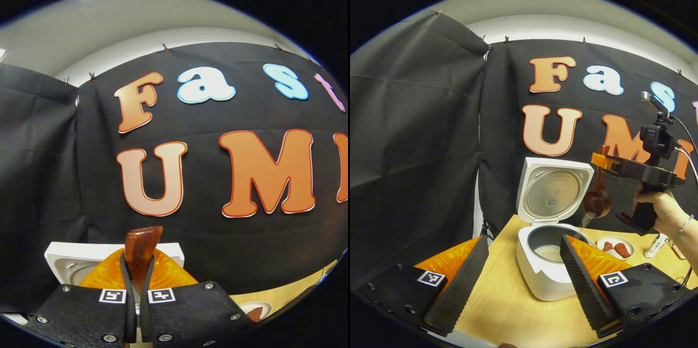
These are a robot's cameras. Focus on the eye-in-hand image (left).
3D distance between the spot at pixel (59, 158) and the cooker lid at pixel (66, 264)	26.0 in.
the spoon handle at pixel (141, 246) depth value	3.9 in.
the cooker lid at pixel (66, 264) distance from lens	6.3 in.
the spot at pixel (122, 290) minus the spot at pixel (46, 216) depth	-16.8 in.
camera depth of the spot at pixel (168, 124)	22.8 in.
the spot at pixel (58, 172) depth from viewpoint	23.5 in.
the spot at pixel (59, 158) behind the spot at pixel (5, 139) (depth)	11.4 in.
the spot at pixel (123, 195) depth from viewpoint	26.0 in.
